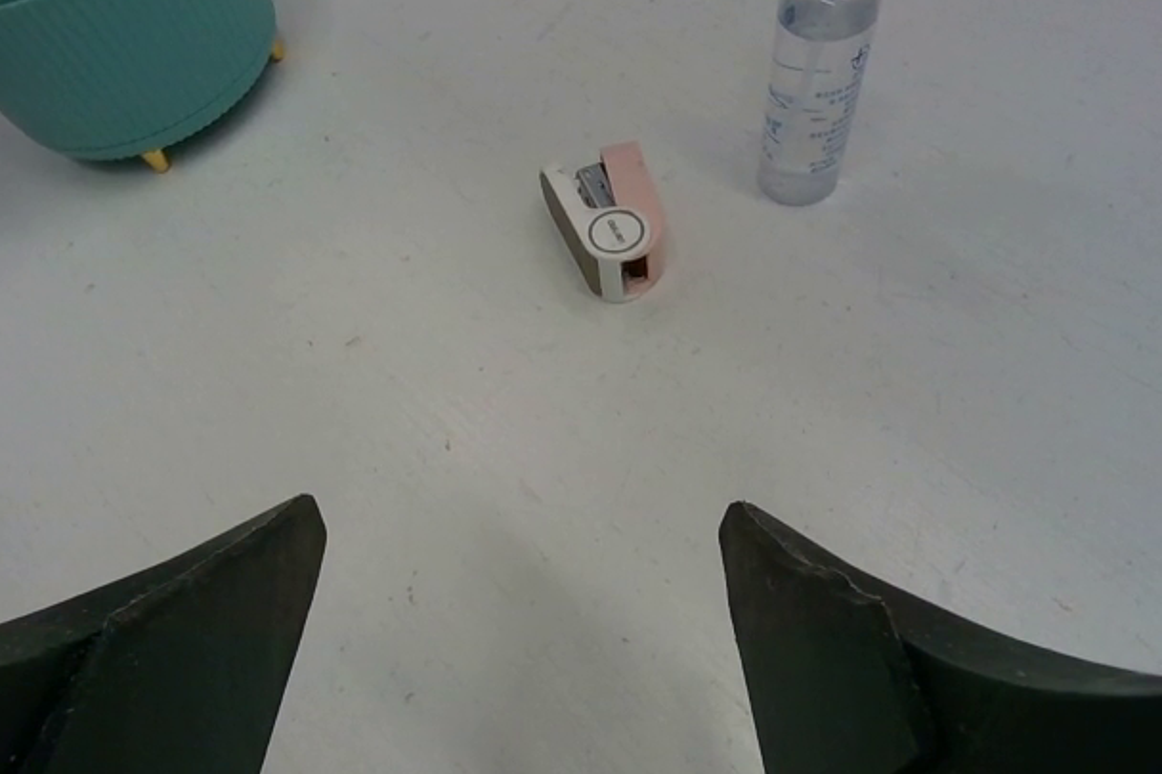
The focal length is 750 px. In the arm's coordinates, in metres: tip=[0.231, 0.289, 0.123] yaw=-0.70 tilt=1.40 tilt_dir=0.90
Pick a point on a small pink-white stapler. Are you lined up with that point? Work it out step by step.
Small pink-white stapler: pixel (608, 215)
Going straight down, the gripper lands at: (583, 648)
Gap right in the image ≈ 0.016 m
Gap up in the image ≈ 0.153 m
Image right, in the arm's axes = (cos(yaw), sin(yaw)) = (cos(-0.70), sin(-0.70)) = (0.765, -0.644)
Image up, in the arm's axes = (-sin(yaw), cos(yaw)) = (0.644, 0.765)
Move = gap right * image right + gap up * image up = 0.016 * (0.765, -0.644) + 0.153 * (0.644, 0.765) = (0.111, 0.107) m
Target = tip + move = (0.231, 0.289) + (0.111, 0.107) = (0.342, 0.396) m
Distance to move = sqrt(0.111^2 + 0.107^2) = 0.154 m
Lined up (within 0.02 m)? 0.154 >= 0.02, so no
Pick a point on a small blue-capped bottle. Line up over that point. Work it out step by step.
Small blue-capped bottle: pixel (828, 4)
Going straight down, the gripper lands at: (583, 648)
Gap right in the image ≈ 0.091 m
Gap up in the image ≈ 0.172 m
Image right, in the arm's axes = (cos(yaw), sin(yaw)) = (cos(-0.70), sin(-0.70)) = (0.765, -0.644)
Image up, in the arm's axes = (-sin(yaw), cos(yaw)) = (0.644, 0.765)
Move = gap right * image right + gap up * image up = 0.091 * (0.765, -0.644) + 0.172 * (0.644, 0.765) = (0.180, 0.073) m
Target = tip + move = (0.231, 0.289) + (0.180, 0.073) = (0.411, 0.362) m
Distance to move = sqrt(0.180^2 + 0.073^2) = 0.194 m
Already lined up (within 0.02 m)? 0.194 >= 0.02, so no
